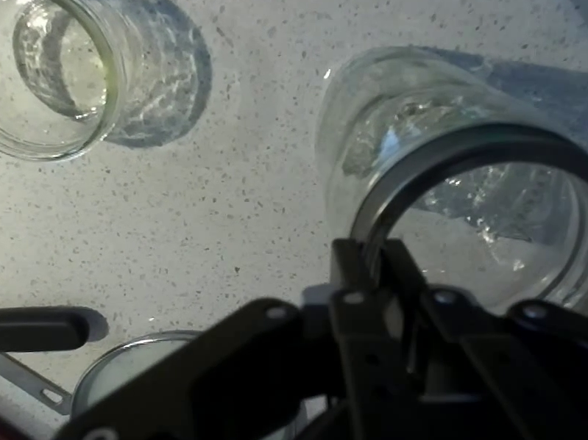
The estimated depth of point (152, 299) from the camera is 15 in.
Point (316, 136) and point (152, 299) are 6 in apart.
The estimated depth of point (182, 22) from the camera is 12 in.
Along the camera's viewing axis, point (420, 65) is 12 in out.
